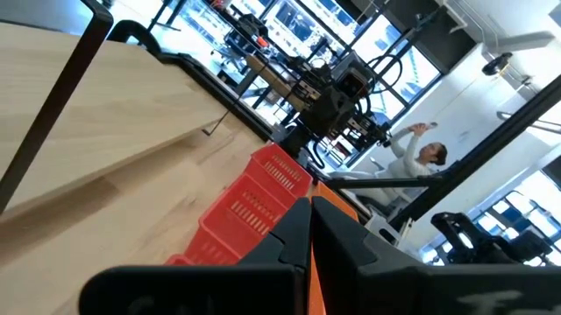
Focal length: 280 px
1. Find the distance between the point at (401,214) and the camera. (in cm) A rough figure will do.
The depth is 77 cm.
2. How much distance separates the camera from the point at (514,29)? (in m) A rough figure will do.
2.99 m or so.
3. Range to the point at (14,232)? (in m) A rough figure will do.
Maybe 0.21 m.
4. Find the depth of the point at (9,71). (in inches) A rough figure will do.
It's about 10 in away.
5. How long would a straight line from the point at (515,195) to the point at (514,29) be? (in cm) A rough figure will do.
191 cm or so.
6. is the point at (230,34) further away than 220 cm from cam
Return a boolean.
true
